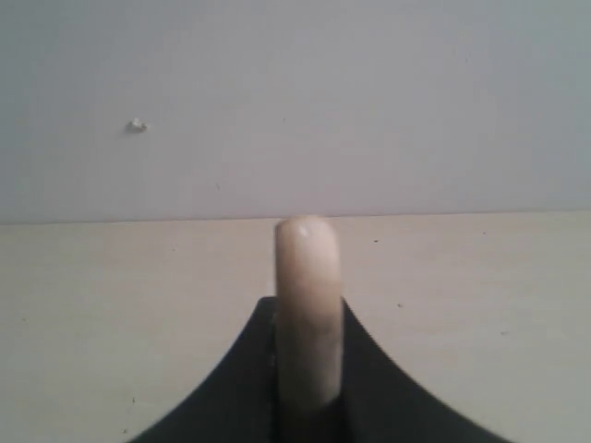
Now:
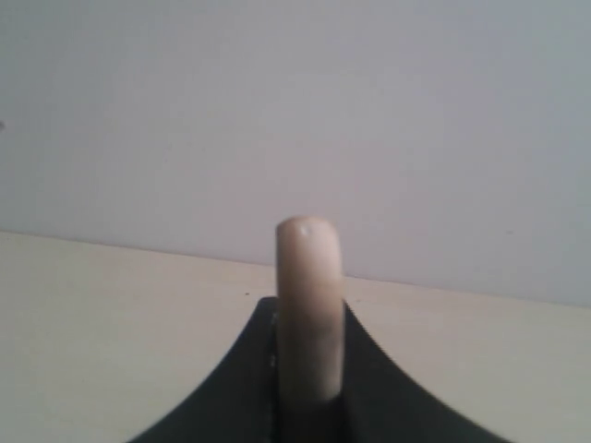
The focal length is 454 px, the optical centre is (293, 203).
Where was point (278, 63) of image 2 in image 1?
[373, 18]
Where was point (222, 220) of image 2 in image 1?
[339, 178]
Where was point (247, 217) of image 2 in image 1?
[363, 171]
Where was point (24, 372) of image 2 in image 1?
[215, 319]
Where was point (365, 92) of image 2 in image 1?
[462, 27]
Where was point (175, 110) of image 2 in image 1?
[285, 84]
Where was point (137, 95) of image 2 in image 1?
[250, 78]
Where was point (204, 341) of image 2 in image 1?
[351, 281]
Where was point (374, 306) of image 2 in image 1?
[502, 234]
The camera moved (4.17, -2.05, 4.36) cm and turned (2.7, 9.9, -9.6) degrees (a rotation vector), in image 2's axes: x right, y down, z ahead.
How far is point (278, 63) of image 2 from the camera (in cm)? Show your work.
Same point in image 1: (373, 18)
Lens distortion: small
Corrected for the turn = (373, 18) rotated by (-2.7, -9.9, 9.6) degrees = (320, 55)
Disparity in x = 320 - 278 = 42 px
Pixels from centre = 320 - 293 = 27 px
Depth = (focal length × move right - pixels from centre × move ahead) / disparity = (454 × 4.17 - 27 × 4.36) / 42 = (1893.18 - 117.72) / 42 = 1775.46 / 42 = 42.3 cm
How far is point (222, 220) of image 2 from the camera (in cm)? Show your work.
Same point in image 1: (339, 178)
Lens distortion: small
Corrected for the turn = (339, 178) rotated by (-2.7, -9.9, 9.6) degrees = (262, 201)
Disparity in x = 262 - 222 = 40 px
Pixels from centre = 262 - 293 = -31 px
Depth = (focal length × move right - pixels from centre × move ahead) / disparity = (454 × 4.17 - (-31) × 4.36) / 40 = (1893.18 - (-135.16)) / 40 = 2028.34 / 40 = 50.7 cm
